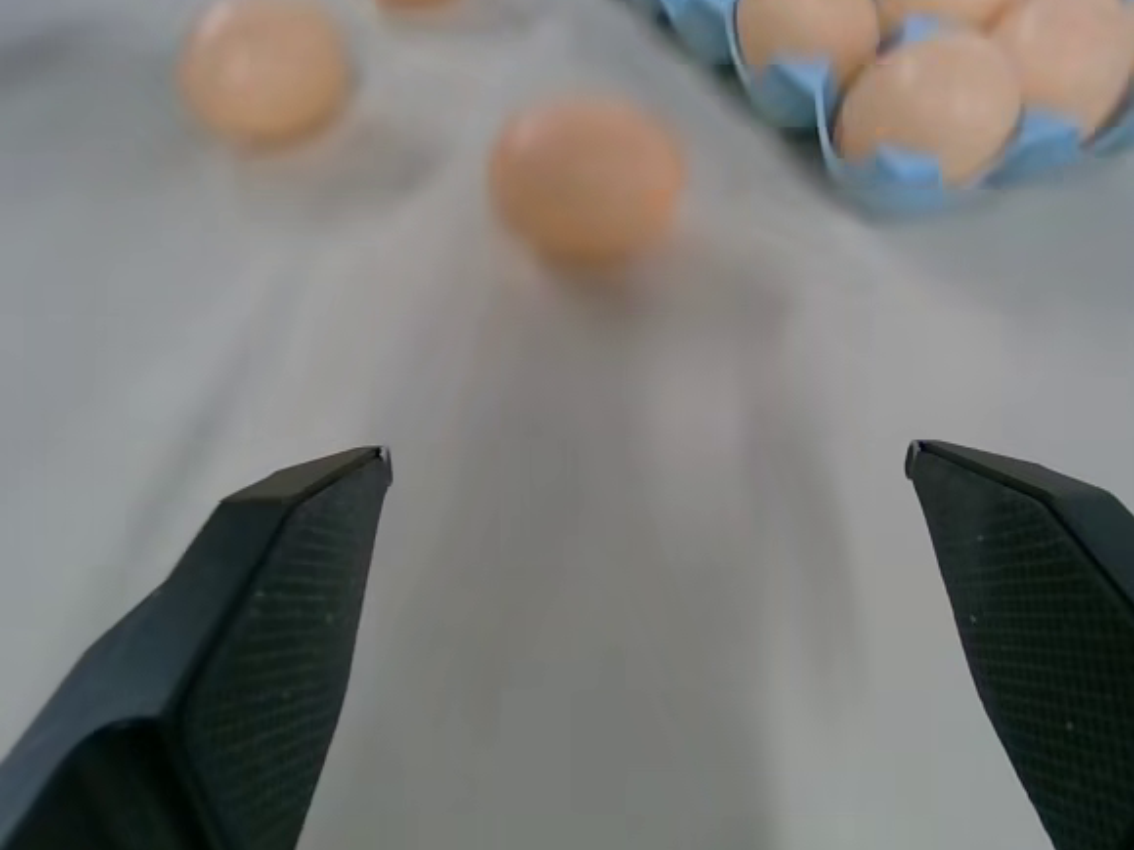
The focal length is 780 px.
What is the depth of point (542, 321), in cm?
19.4
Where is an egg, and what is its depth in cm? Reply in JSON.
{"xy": [941, 96], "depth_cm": 18.7}
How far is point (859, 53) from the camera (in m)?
0.215
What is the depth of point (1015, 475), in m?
0.082
